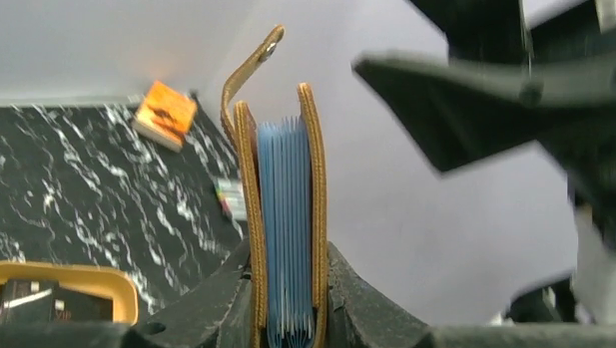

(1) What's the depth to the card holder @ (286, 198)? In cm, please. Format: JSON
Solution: {"value_cm": 10.7}
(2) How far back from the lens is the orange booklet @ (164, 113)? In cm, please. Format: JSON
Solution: {"value_cm": 94.6}
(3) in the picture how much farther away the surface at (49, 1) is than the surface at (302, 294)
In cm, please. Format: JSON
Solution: {"value_cm": 58.1}
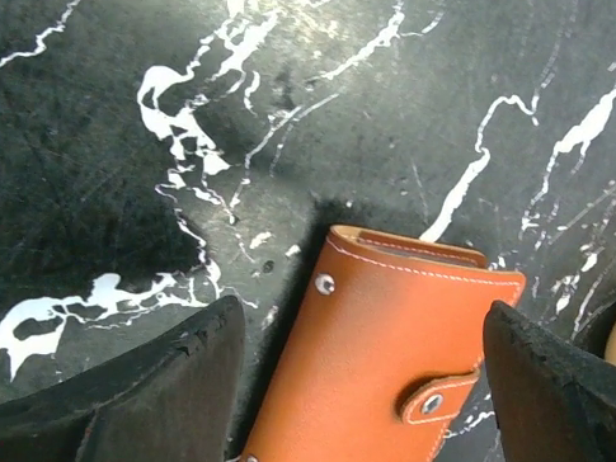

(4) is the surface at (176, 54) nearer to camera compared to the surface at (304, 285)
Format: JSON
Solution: {"value": true}
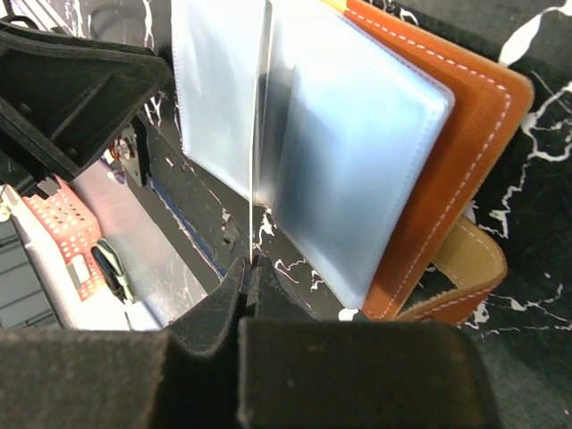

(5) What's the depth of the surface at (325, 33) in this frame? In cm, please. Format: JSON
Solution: {"value_cm": 11.4}
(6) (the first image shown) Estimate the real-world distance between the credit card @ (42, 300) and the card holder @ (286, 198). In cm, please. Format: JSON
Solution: {"value_cm": 54.7}
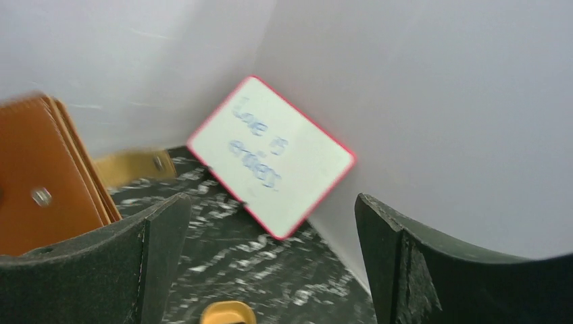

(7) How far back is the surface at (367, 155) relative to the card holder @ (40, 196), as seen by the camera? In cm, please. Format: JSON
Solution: {"value_cm": 58.1}
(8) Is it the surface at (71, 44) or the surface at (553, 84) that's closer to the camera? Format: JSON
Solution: {"value": "surface at (553, 84)"}
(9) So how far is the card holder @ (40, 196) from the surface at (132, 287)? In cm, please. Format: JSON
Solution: {"value_cm": 11.3}
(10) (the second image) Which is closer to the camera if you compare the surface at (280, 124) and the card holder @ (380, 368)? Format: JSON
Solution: {"value": "surface at (280, 124)"}
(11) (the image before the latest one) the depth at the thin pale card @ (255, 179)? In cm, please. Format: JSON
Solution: {"value_cm": 16.7}
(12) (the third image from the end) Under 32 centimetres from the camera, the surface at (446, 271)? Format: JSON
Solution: {"value": true}
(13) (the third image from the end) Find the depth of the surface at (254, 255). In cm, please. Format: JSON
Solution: {"value_cm": 16.7}
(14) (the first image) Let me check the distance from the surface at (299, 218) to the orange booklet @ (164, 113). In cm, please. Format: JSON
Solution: {"value_cm": 90.7}
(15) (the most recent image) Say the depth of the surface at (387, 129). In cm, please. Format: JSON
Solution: {"value_cm": 68.8}
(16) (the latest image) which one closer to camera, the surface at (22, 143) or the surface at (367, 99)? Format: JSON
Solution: {"value": "surface at (22, 143)"}
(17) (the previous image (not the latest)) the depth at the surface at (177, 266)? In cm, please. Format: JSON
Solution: {"value_cm": 38.7}
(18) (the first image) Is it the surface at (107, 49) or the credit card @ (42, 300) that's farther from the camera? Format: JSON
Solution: {"value": "surface at (107, 49)"}
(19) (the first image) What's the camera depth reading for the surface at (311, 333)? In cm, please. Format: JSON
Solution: {"value_cm": 10.4}
